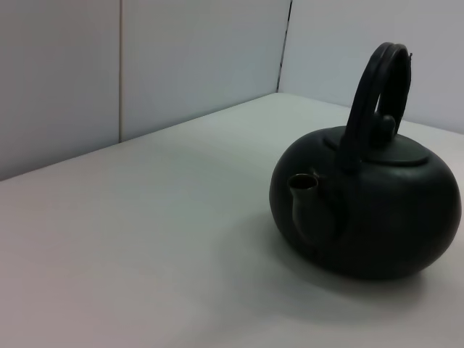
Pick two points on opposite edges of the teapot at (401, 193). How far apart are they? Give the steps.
Real span ≈ 11.3 cm
Opposite edges: (327, 128), (452, 239)
Span in the image = √((452 − 327)² + (239 − 128)²) = 167 px
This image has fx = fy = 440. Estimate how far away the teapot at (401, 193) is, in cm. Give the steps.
Depth = focal length × real span / span in the image = 440 × 11.3 / 167 = 29.8 cm
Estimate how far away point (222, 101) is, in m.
0.681
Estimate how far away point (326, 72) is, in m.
0.786
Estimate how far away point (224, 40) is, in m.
0.633
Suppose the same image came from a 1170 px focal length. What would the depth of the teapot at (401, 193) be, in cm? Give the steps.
Depth = focal length × real span / span in the image = 1170 × 11.3 / 167 = 79.2 cm
